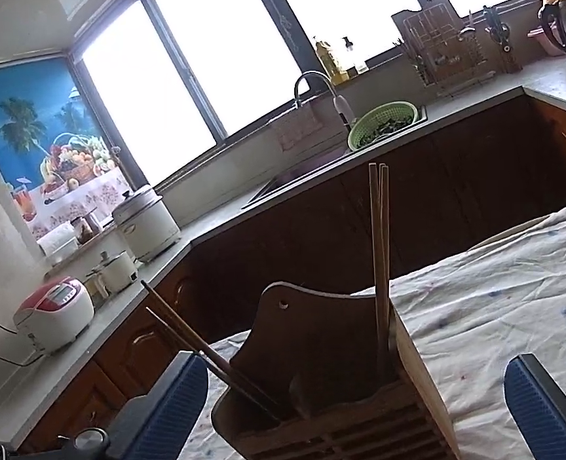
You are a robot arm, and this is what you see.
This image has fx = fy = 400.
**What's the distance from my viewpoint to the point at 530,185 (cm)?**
117.6 cm

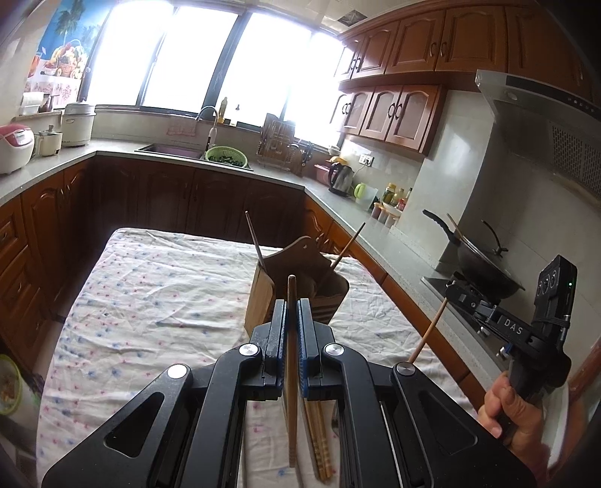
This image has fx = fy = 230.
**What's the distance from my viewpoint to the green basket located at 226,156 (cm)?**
156.3 cm

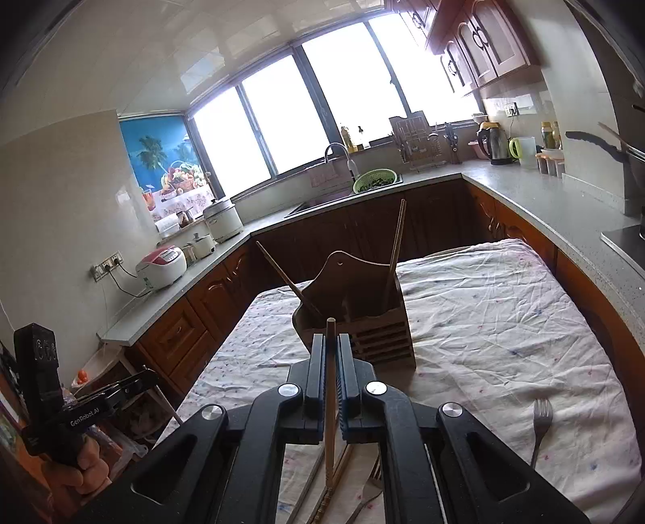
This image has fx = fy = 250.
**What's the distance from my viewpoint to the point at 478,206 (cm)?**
101.5 cm

